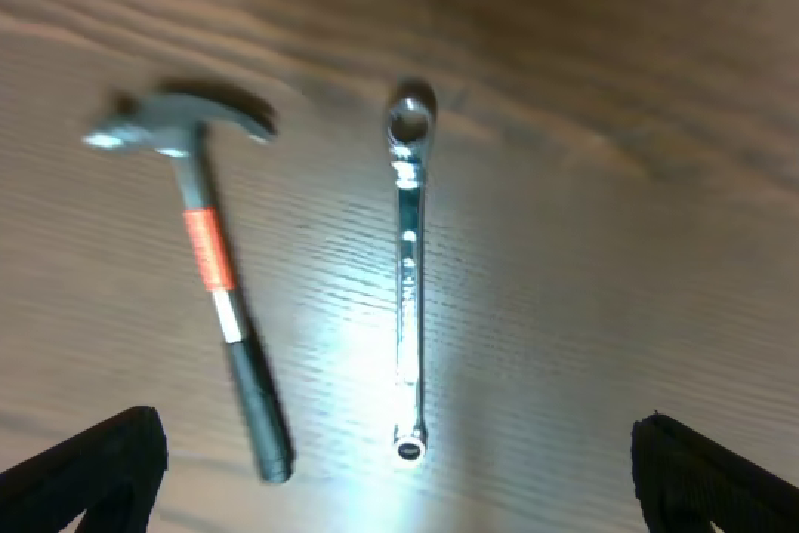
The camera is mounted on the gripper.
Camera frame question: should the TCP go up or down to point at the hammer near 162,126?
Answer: up
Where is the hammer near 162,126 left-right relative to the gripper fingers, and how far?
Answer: left by 9.3 centimetres
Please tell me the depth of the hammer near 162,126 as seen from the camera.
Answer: 18.8 centimetres
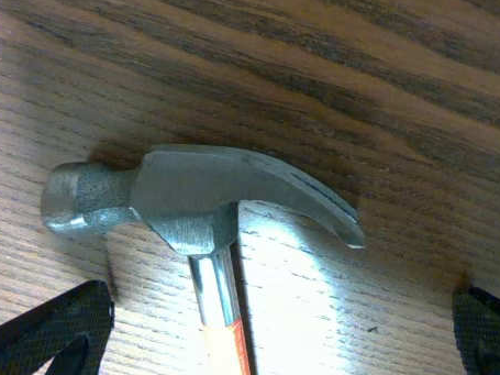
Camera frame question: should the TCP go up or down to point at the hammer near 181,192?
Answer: up
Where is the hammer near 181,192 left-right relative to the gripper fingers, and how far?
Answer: left by 2.1 centimetres
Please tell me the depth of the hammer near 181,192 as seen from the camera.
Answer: 7.6 centimetres
